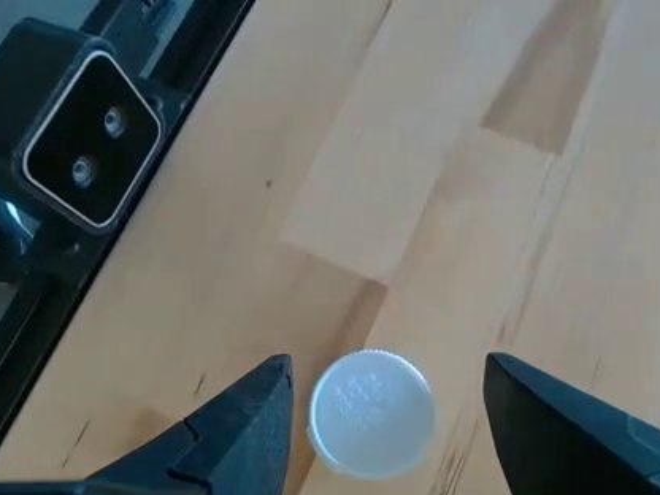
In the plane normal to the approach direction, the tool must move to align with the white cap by 0.2 inches to the left and 0.3 inches down.
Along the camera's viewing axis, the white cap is 4.2 inches out.
